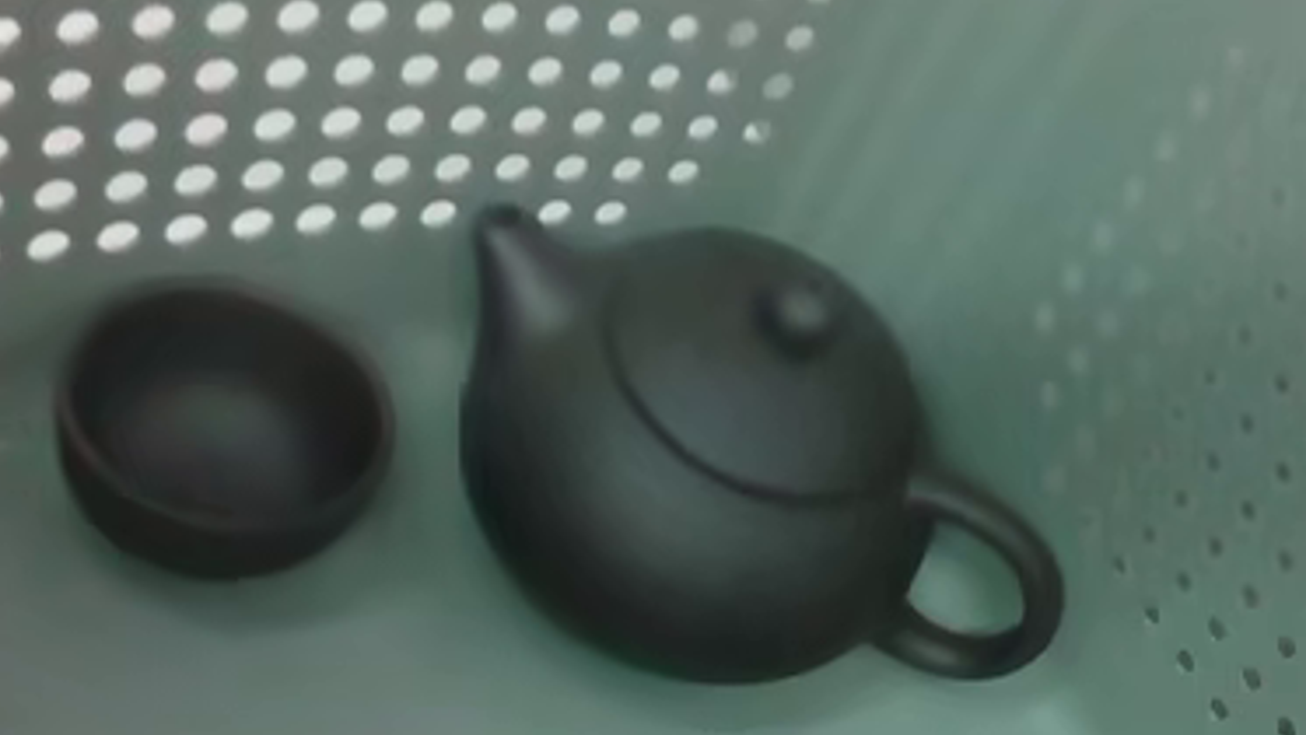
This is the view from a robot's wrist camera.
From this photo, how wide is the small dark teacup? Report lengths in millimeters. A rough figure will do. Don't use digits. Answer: Forty-nine millimetres.
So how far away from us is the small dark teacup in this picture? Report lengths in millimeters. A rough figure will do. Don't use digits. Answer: Three hundred twenty-two millimetres.
